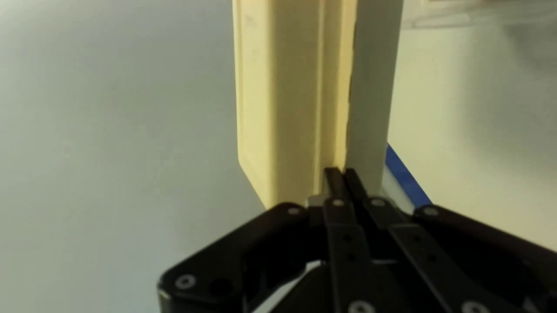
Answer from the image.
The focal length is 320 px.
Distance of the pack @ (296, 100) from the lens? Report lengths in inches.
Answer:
6.2 in
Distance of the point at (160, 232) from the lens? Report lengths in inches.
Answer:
26.0 in
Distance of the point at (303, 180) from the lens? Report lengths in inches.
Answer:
6.7 in
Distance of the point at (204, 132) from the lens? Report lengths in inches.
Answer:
30.3 in
